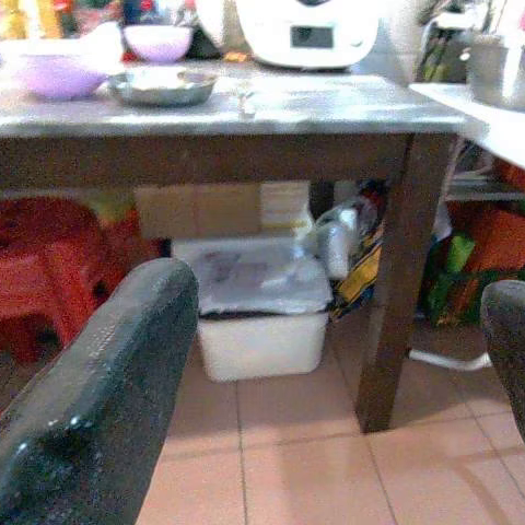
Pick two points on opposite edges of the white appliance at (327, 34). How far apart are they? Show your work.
True size ≈ 27.4 cm
Endpoints: (244, 34), (376, 34)
Size in the image = 376 − 244 = 132 px
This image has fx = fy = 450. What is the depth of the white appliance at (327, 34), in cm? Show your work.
Depth = focal length × true size ÷ size in the image = 450 × 27.4 ÷ 132 = 93.4 cm
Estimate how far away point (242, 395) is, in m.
1.111
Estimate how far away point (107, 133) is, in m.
0.545
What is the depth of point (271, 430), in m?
1.027
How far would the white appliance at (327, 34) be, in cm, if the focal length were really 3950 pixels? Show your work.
Depth = focal length × true size ÷ size in the image = 3950 × 27.4 ÷ 132 = 819.9 cm
